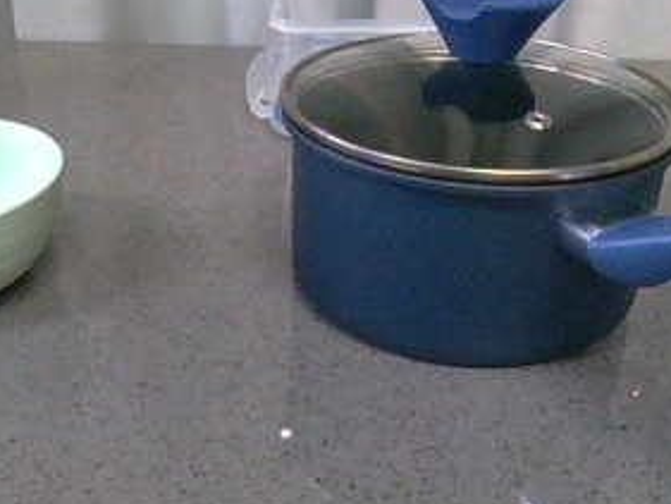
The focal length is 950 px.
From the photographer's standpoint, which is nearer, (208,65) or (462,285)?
(462,285)

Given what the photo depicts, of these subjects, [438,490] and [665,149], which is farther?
[665,149]

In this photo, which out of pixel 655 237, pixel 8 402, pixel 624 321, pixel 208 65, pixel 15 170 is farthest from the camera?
pixel 208 65

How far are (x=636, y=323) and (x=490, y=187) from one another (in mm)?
123

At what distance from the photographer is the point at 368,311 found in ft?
1.295

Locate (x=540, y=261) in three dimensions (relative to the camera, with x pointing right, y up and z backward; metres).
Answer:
(0.077, -0.004, -0.364)

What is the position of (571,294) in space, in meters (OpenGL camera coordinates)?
(0.092, -0.017, -0.376)

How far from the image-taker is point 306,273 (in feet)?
1.400

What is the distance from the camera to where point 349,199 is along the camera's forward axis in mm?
376

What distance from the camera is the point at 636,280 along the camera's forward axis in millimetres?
334

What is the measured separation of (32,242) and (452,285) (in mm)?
184

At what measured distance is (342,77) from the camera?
1.414 ft

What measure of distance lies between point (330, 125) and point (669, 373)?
6.74 inches

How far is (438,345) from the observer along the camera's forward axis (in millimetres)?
388

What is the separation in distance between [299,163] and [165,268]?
0.099m

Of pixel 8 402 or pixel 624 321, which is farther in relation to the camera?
pixel 624 321

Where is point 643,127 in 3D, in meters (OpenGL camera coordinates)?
(0.123, 0.049, -0.390)

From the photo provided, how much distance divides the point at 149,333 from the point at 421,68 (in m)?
0.170

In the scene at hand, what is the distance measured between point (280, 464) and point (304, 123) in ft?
0.449

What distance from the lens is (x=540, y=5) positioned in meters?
0.380

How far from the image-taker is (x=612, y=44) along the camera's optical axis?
0.787 m

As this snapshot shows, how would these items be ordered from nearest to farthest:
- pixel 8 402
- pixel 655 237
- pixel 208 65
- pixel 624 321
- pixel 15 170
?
pixel 655 237 < pixel 8 402 < pixel 624 321 < pixel 15 170 < pixel 208 65

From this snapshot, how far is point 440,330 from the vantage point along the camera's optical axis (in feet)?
1.259
